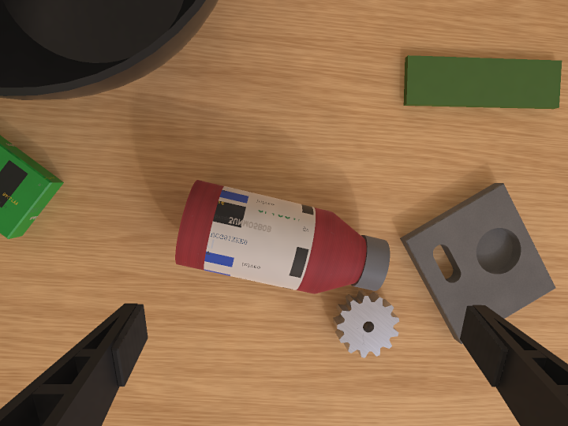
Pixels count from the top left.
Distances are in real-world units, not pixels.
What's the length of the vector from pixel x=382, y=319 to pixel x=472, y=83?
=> About 0.16 metres.
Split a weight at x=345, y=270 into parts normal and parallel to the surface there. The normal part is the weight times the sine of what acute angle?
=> About 60°.
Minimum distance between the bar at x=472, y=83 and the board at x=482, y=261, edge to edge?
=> About 0.05 metres.
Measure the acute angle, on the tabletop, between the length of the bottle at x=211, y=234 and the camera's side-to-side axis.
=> About 13°.
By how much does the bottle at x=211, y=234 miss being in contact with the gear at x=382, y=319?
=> About 0.01 metres.
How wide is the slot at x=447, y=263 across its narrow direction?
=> About 0.01 metres.
